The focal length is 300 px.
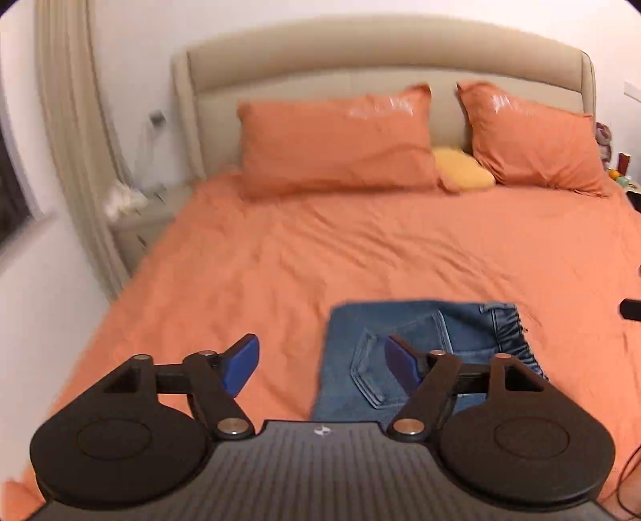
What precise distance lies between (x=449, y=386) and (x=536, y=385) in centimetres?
3.0

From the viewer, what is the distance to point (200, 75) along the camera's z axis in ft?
2.942

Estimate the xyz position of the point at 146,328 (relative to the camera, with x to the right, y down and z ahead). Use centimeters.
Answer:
(-33.6, 11.9, 48.9)

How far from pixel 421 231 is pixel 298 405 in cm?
50.2

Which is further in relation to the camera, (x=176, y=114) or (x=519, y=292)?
(x=176, y=114)

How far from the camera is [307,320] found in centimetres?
49.0

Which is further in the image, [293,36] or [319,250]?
[293,36]

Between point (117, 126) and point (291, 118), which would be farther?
point (117, 126)

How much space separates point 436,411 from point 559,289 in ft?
2.003

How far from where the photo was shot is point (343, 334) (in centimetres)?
40.4

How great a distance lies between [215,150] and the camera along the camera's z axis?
41.07 inches

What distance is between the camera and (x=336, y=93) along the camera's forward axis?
3.002 feet

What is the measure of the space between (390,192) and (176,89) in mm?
906

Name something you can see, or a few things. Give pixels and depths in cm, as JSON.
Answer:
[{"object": "beige headboard", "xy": [381, 60], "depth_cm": 84.9}, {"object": "small yellow cushion", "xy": [465, 172], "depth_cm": 82.2}, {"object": "nightstand", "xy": [140, 217], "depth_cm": 103.5}, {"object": "blue denim pants", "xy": [415, 328], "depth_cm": 38.0}, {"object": "orange bed", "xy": [321, 261], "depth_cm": 62.4}]

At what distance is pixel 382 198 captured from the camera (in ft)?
2.715

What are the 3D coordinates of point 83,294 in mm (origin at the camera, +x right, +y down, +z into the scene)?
(-1028, 120, 969)

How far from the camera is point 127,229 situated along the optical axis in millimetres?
1017

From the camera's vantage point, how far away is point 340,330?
1.348 ft
